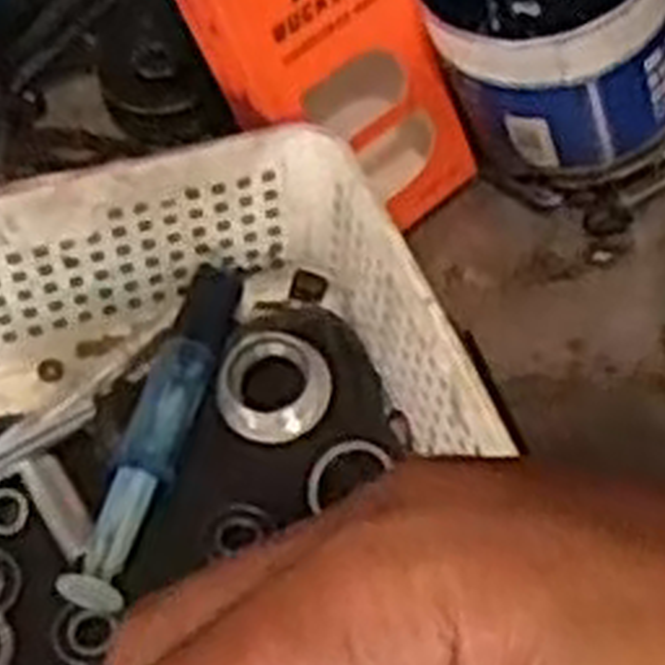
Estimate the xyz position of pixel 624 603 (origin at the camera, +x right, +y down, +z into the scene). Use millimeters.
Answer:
(39, 36, 194)

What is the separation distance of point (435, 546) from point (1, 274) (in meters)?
0.401

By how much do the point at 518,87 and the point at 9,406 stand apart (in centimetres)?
23.4

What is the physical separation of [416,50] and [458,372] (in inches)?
5.99

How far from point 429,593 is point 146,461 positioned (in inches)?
13.84

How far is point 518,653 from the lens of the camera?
197 mm

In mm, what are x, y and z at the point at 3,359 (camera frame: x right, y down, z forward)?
(-127, 11, 596)

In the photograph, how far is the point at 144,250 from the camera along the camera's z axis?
1.925ft

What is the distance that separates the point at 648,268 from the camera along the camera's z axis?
2.017 ft

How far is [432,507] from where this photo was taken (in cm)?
20.1

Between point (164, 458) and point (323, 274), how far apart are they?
11.5 centimetres

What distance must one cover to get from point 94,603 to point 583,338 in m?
0.222

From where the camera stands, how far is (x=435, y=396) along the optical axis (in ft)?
1.737

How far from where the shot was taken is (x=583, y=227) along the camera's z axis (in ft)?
2.068

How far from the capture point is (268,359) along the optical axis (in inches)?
22.79

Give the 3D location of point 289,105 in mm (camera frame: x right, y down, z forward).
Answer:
(-16, -85, 568)

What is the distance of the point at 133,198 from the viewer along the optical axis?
0.567 metres

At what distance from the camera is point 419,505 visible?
0.662 ft
